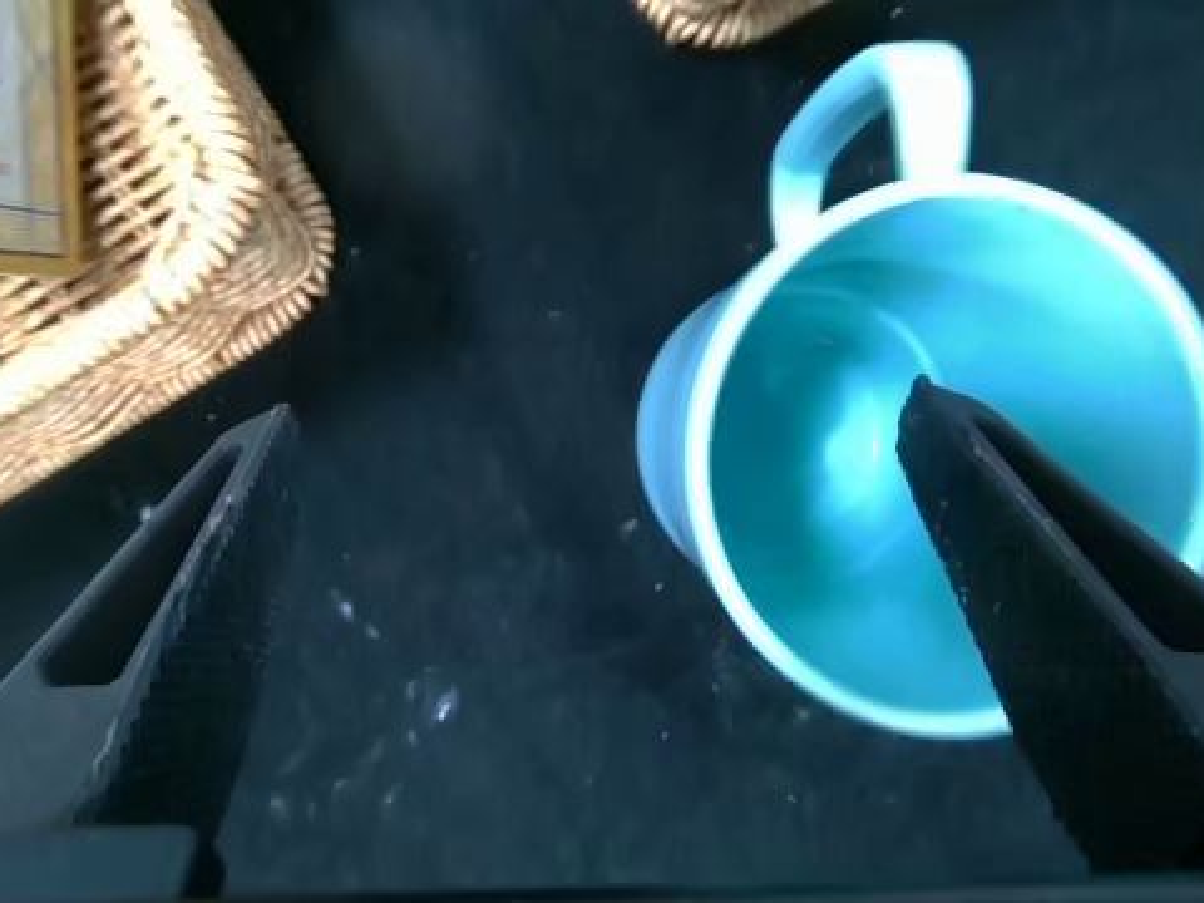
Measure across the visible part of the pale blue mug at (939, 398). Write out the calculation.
Real span ~ 8.0 cm
Edges: (725, 606), (1119, 226)
Span in pixels = sqrt((1119 - 725)**2 + (606 - 226)**2) = 547 px
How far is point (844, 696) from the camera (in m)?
0.116
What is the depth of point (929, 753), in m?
0.214
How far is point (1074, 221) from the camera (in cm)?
11.7
